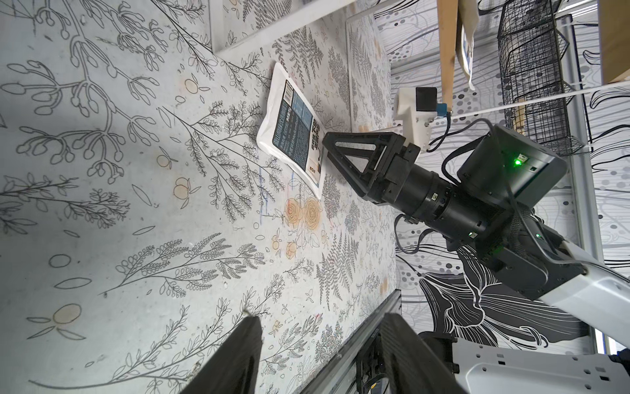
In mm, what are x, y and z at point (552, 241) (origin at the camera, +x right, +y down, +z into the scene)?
(255, 44, 241)

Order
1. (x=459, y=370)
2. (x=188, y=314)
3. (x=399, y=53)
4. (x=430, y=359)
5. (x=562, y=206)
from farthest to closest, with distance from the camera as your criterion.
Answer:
(x=399, y=53)
(x=562, y=206)
(x=459, y=370)
(x=188, y=314)
(x=430, y=359)

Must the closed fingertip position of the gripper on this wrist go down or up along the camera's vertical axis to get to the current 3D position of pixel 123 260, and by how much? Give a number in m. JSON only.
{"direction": "up", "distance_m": 0.019}

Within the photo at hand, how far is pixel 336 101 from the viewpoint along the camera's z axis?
36.6 cm

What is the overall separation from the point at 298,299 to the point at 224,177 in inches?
6.02

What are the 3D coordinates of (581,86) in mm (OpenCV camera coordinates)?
(672, -268, 566)

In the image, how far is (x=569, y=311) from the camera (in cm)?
24.7

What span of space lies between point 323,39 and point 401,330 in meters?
0.373

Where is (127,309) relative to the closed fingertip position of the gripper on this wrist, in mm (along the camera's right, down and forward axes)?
(-103, 6, 24)

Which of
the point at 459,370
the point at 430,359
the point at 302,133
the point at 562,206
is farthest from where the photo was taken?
the point at 562,206

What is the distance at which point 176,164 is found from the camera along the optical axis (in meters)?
0.145

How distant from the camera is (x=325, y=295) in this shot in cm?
30.5

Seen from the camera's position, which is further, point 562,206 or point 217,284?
point 562,206

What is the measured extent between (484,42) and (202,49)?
831 millimetres

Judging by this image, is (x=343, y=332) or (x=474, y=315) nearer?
(x=343, y=332)

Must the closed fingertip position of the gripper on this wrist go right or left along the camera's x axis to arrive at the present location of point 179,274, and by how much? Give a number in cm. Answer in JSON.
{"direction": "left", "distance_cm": 9.0}

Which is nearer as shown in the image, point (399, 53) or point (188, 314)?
point (188, 314)

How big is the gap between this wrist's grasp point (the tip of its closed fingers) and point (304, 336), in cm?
19.2

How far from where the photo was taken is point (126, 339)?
118 millimetres

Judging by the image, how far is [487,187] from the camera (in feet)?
0.743

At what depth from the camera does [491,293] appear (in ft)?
2.082

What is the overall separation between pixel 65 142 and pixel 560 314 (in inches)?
36.17

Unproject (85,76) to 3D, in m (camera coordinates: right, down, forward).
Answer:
(-0.115, -0.056, 0.109)

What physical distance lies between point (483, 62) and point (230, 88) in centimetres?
81.1

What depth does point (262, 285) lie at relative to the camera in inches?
8.05

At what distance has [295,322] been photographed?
0.801 feet

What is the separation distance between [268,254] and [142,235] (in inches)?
4.16
